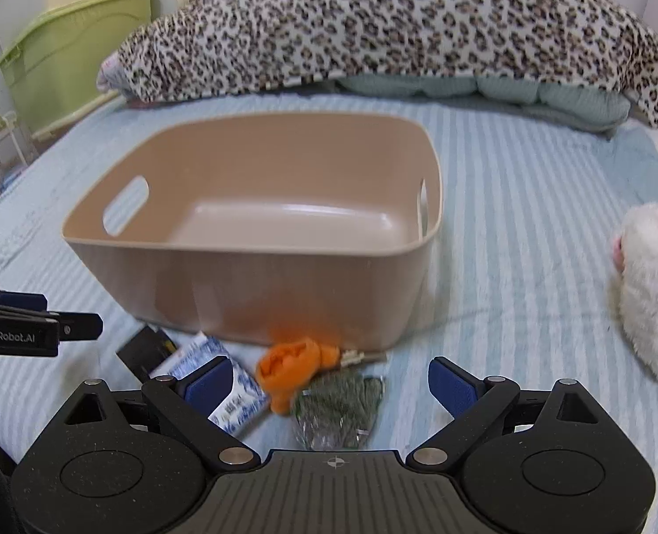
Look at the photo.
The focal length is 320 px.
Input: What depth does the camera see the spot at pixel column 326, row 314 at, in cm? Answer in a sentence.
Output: The spot at pixel column 326, row 314 sits 20.2 centimeters from the camera.
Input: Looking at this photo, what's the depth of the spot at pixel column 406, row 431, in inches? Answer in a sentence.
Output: From the viewpoint of this photo, the spot at pixel column 406, row 431 is 7.7 inches away.
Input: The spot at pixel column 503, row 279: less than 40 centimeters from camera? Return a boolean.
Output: True
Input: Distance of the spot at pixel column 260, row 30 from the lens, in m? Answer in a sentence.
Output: The spot at pixel column 260, row 30 is at a depth of 0.563 meters.
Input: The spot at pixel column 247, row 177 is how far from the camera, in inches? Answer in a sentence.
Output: From the lens, the spot at pixel column 247, row 177 is about 14.2 inches away.
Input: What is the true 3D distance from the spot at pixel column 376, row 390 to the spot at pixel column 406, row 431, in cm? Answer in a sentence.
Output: The distance of the spot at pixel column 376, row 390 from the spot at pixel column 406, row 431 is about 3.6 centimeters.
